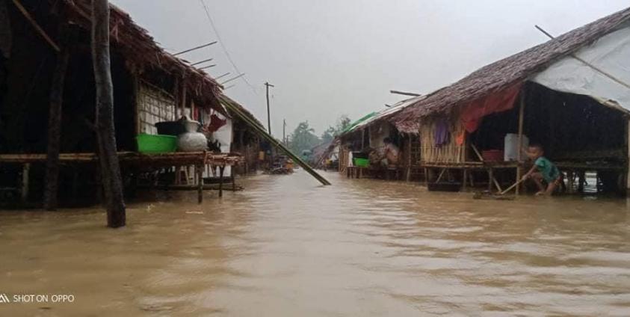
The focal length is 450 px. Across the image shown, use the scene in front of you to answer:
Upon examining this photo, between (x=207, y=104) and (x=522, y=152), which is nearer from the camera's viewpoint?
(x=522, y=152)

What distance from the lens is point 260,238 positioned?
4207mm

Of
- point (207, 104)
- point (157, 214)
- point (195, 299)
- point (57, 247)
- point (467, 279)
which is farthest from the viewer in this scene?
point (207, 104)

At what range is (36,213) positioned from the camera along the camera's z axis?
228 inches

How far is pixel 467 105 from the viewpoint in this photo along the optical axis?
11.1m

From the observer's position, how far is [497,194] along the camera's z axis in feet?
28.9

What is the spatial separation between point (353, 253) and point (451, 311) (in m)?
1.39

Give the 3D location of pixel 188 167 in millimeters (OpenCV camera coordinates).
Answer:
(-3271, 242, 11555)

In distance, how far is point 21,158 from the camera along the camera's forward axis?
250 inches

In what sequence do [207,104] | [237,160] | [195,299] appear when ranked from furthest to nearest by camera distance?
[207,104] → [237,160] → [195,299]

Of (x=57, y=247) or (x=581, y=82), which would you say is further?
(x=581, y=82)

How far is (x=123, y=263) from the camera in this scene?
314cm

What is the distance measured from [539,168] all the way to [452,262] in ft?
22.7

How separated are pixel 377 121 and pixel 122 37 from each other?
12.9 metres

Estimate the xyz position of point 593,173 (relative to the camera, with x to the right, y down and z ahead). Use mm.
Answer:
(12135, 667, 19422)

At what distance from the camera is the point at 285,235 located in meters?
4.44

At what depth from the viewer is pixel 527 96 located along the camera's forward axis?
11703 millimetres

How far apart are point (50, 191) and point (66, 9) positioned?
8.23 ft

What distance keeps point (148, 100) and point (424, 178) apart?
10076mm

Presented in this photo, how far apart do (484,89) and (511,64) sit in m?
2.75

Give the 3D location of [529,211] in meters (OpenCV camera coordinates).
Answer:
(3.06, 0.76, 6.36)

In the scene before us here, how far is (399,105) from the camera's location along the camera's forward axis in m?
21.8
